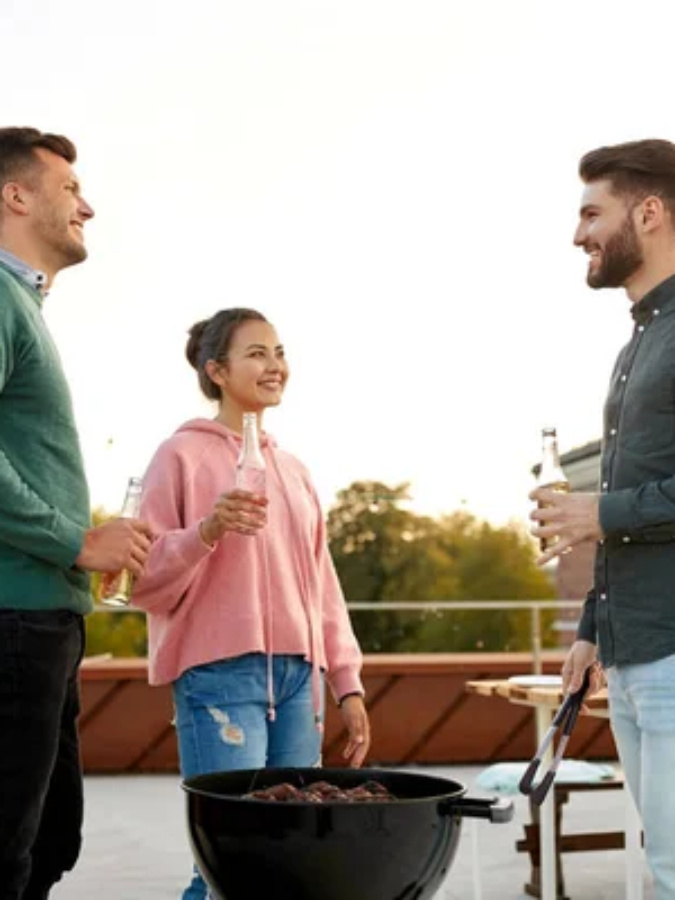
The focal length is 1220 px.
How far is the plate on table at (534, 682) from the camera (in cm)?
386.3
